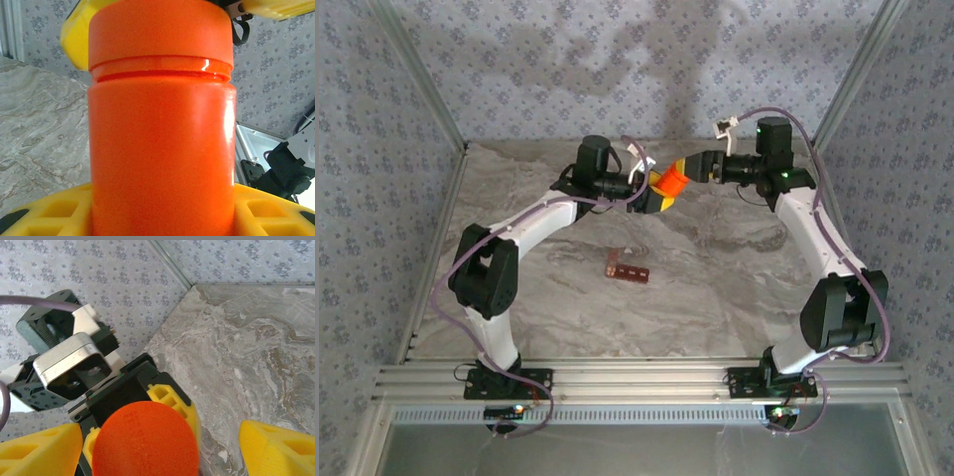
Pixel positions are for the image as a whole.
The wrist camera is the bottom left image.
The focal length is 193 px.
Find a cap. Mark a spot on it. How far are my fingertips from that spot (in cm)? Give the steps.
Where the fingertips would meet: pixel (160, 430), depth ≈ 9.3 cm
Cap: pixel (145, 442), depth ≈ 8.5 cm
Ahead = object depth − fingertip depth = 8.5 − 9.3 = -0.8 cm
Right of the fingertips ≈ -0.7 cm
Down from the fingertips ≈ 0.2 cm
Total distance = √(ahead² + right² + down²) = √((-0.8)² + (-0.7)² + 0.2²) = 1.1 cm
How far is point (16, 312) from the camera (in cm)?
62.8
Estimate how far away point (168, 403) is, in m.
0.16
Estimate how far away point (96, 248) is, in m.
0.67
